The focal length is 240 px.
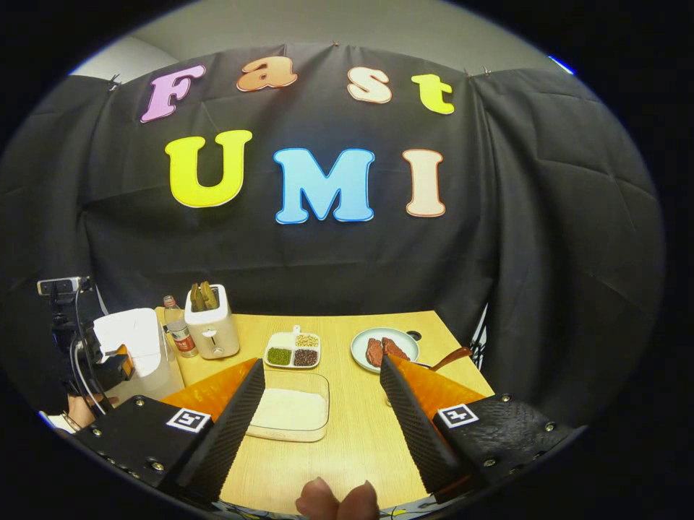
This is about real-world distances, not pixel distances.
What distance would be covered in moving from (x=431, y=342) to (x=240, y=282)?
0.703 metres

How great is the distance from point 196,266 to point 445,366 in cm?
90.7

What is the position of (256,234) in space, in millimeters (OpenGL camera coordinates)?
(-306, 101, -743)

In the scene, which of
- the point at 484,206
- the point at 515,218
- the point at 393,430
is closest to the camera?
the point at 393,430

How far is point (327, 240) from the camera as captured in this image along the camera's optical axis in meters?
0.807

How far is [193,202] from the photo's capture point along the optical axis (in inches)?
25.13

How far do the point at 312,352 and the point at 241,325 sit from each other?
0.929ft

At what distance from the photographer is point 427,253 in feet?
2.894

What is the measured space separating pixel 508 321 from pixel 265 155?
1.110 metres

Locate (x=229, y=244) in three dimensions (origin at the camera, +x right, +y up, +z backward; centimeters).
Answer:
(-40.4, 6.3, -73.0)

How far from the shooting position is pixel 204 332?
1.549 feet

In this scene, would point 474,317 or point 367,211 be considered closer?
point 367,211

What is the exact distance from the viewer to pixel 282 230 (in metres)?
0.760

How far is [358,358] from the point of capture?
0.582m

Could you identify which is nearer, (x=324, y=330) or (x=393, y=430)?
(x=393, y=430)

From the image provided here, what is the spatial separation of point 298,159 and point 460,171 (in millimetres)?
640

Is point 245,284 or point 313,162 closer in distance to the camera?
point 313,162

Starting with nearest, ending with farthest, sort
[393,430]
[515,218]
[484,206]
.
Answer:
[393,430]
[515,218]
[484,206]

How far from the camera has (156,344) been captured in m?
0.316

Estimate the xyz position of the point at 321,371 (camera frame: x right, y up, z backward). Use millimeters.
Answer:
(-59, -329, -537)

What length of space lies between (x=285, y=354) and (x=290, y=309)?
0.299 meters

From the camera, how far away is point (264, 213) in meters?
0.727

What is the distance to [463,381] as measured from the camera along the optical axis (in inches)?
18.92
